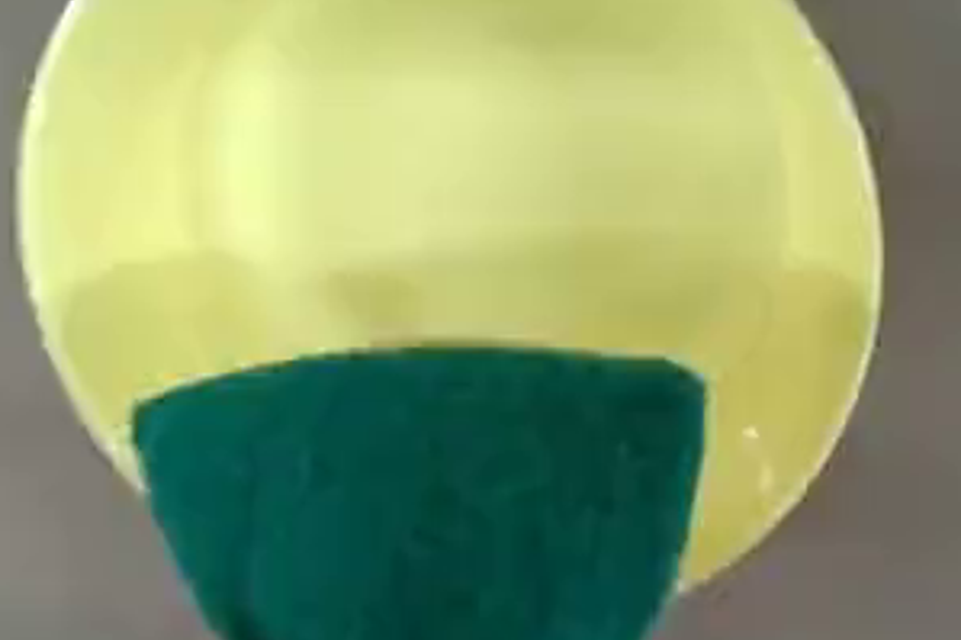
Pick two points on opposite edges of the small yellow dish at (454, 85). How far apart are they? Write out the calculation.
Physical size ≈ 11.3 cm
Edges: (33, 99), (880, 255)
Size in pixels = √((880 − 33)² + (255 − 99)²) = 861 px
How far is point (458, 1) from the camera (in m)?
0.19
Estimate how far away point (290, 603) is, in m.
0.13
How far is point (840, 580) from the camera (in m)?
0.23
